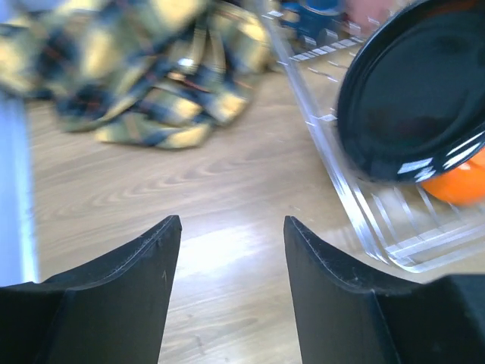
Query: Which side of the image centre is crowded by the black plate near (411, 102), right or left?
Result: right
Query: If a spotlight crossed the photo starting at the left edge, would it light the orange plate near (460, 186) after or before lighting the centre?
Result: after
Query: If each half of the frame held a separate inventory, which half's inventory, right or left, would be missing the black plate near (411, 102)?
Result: left
